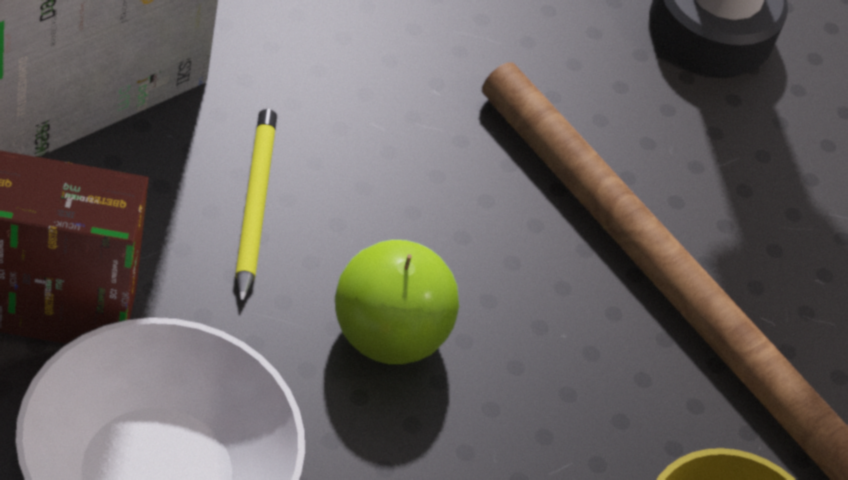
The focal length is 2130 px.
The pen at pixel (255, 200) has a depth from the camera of one hundred thirteen centimetres.
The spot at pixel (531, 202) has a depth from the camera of one hundred seventeen centimetres.
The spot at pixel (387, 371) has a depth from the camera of one hundred nine centimetres.
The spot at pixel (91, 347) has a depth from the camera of one hundred three centimetres.
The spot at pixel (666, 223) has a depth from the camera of one hundred eighteen centimetres.
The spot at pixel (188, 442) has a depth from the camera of one hundred four centimetres.
